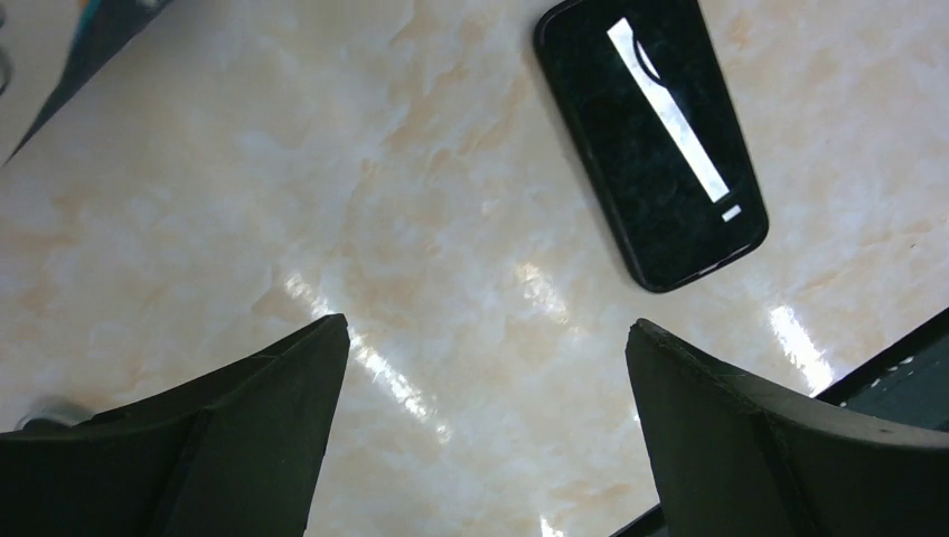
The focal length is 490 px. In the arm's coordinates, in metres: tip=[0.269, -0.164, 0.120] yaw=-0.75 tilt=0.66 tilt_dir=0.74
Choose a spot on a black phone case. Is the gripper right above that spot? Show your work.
Black phone case: pixel (564, 105)
Where the gripper would land: (468, 262)
Error right in the image ≈ 0.045 m
Error up in the image ≈ 0.078 m
Image right, in the arm's axes = (cos(yaw), sin(yaw)) = (cos(-0.75), sin(-0.75)) = (0.732, -0.682)
Image up, in the arm's axes = (-sin(yaw), cos(yaw)) = (0.682, 0.732)
Move = error right · image right + error up · image up = 0.045 · (0.732, -0.682) + 0.078 · (0.682, 0.732) = (0.086, 0.026) m
New position = tip + move = (0.269, -0.164) + (0.086, 0.026) = (0.355, -0.138) m
Distance to move = √(0.086² + 0.026²) = 0.090 m
Lined up (within 0.02 m)? 0.090 ≥ 0.02, so no
